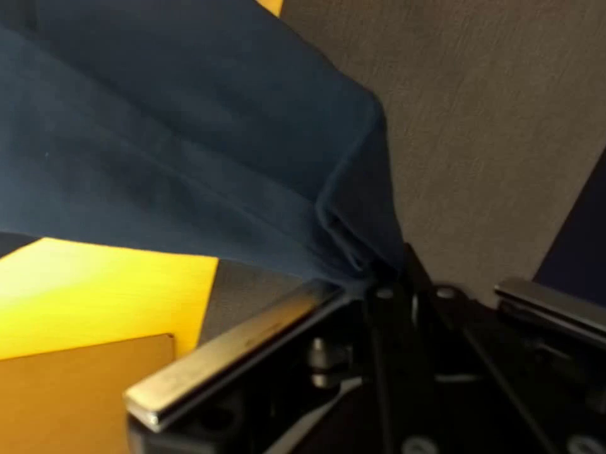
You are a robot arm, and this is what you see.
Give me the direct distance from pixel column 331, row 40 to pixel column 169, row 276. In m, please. around 0.87 meters
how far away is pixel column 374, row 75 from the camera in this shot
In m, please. around 1.25 meters
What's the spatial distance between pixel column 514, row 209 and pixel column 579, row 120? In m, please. around 0.34 meters
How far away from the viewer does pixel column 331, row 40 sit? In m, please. around 1.19 meters
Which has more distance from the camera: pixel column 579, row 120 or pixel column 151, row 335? pixel column 579, row 120
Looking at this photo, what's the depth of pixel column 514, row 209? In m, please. around 1.57 meters
